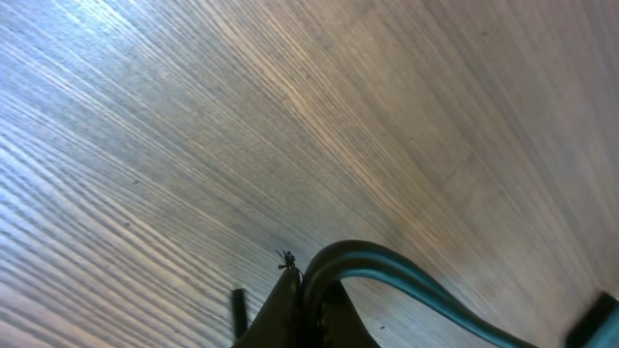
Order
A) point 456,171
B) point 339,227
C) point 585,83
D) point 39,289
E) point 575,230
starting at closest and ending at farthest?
point 39,289, point 339,227, point 456,171, point 585,83, point 575,230

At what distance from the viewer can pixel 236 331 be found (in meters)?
0.249

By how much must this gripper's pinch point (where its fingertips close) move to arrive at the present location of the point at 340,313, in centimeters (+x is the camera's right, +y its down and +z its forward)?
(0.8, -0.4, -2.8)

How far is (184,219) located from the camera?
21.5cm

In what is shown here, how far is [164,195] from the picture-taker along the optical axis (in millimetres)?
207

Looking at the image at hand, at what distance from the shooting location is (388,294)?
298mm

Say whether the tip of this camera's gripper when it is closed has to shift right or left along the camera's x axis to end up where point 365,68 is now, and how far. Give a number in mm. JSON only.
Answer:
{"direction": "right", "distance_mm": 43}

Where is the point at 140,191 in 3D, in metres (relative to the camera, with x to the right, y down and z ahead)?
(-0.109, 0.011, 0.201)

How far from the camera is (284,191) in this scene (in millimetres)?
237

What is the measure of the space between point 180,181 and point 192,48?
8.5 centimetres

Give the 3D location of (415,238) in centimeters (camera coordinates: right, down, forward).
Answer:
(9.9, 6.0, 29.5)

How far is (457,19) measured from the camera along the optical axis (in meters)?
0.259

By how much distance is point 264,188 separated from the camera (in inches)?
9.10

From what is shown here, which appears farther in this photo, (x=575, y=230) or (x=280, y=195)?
(x=575, y=230)

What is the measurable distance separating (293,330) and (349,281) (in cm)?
22.4

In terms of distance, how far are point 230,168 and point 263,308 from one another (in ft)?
0.524

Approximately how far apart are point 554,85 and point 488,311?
0.259 meters

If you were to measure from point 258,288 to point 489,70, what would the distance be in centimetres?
27.8

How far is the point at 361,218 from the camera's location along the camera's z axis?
26.8cm

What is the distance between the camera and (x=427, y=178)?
0.285m

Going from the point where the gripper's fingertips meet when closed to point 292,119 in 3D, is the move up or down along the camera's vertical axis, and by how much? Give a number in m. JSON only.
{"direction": "up", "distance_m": 0.074}

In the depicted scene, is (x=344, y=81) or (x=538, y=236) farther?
(x=538, y=236)

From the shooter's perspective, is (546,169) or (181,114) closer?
(181,114)

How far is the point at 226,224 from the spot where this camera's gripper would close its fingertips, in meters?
0.144

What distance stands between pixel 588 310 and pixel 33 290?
0.636 metres

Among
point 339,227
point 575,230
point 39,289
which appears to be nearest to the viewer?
point 39,289

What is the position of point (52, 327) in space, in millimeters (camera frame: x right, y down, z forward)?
(-166, 98, 200)
